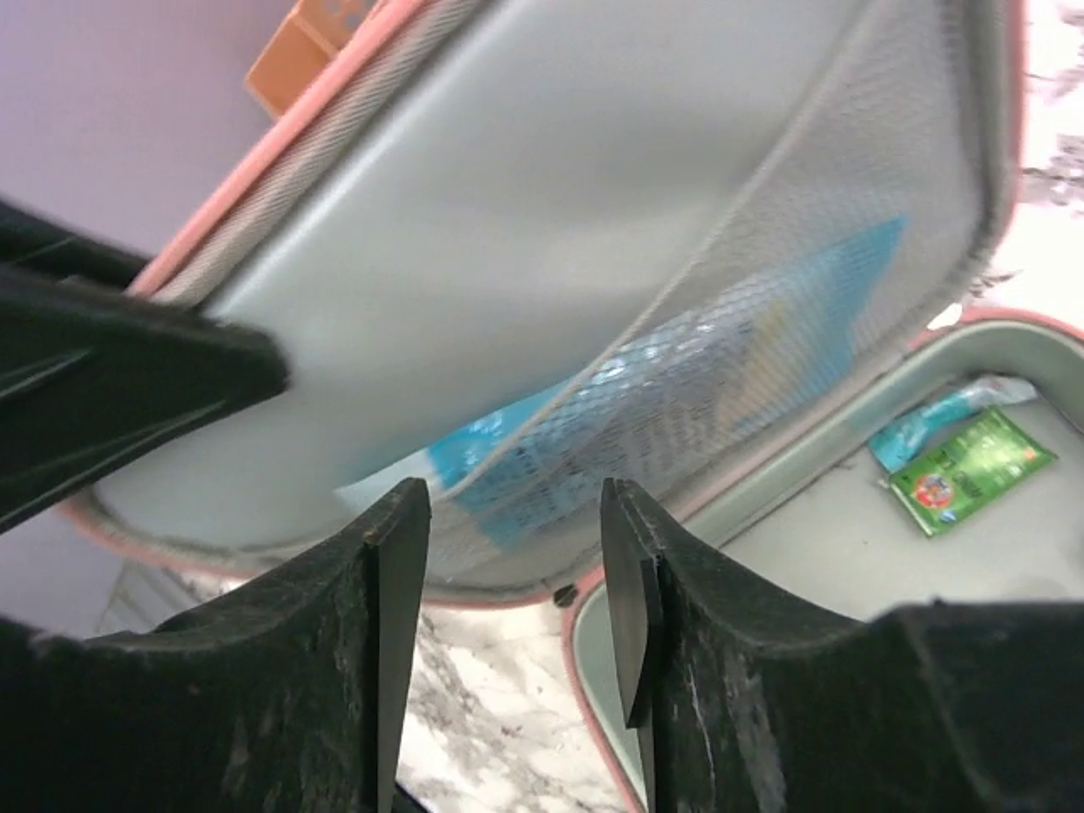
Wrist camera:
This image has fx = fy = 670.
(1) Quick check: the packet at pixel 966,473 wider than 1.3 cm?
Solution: yes
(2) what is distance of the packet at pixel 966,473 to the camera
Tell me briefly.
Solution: The packet at pixel 966,473 sits 29.5 cm from the camera.
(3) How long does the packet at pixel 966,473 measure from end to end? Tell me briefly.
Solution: Measured along its longest side, the packet at pixel 966,473 is about 5.9 cm.
